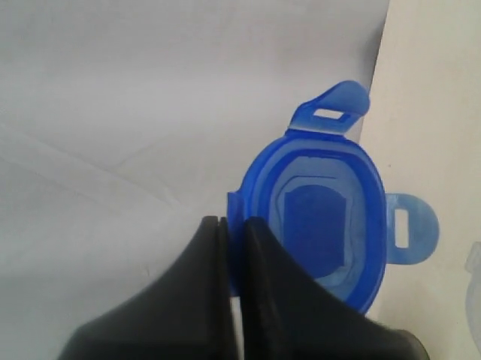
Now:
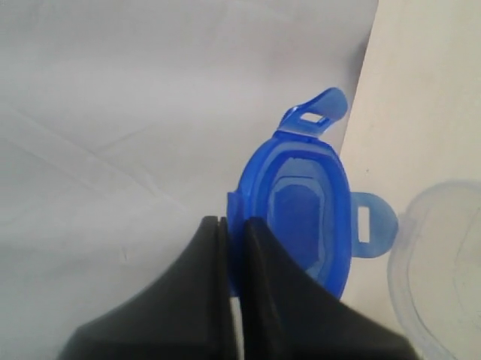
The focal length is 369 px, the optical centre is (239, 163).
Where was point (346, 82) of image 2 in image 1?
[362, 74]
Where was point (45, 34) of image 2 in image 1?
[45, 48]
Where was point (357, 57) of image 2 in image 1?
[372, 46]
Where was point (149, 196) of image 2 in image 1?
[167, 209]
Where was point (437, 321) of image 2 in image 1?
[477, 320]
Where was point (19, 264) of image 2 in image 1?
[38, 291]
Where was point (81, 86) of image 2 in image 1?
[88, 101]
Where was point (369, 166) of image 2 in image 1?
[391, 160]
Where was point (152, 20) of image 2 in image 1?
[159, 24]
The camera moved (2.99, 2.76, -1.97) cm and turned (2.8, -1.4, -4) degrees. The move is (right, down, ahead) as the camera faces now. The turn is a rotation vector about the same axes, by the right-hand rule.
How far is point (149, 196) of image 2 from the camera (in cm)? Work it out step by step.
In image 1: (167, 209)
Lens distortion: small
With the camera's turn undone = (167, 209) rotated by (-2.8, 1.4, 4) degrees = (172, 222)
Parallax in y = 222 - 196 = 26 px
Pixels from centre = 222 - 163 = 59 px
Depth = (focal length * move down - pixels from centre * move ahead) / parallax = (369 * 2.76 - 59 * (-1.97)) / 26 = (1018.44 - (-116.23)) / 26 = 1134.67 / 26 = 43.6 cm
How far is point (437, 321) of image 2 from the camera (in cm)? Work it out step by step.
In image 1: (477, 320)
Lens distortion: small
With the camera's turn undone = (477, 320) rotated by (-2.8, 1.4, 4) degrees = (483, 362)
Parallax in x = 483 - 437 = 46 px
Pixels from centre = 483 - 239 = 244 px
Depth = (focal length * move right - pixels from centre * move ahead) / parallax = (369 * 2.99 - 244 * (-1.97)) / 46 = (1103.31 - (-480.68)) / 46 = 1583.99 / 46 = 34.4 cm
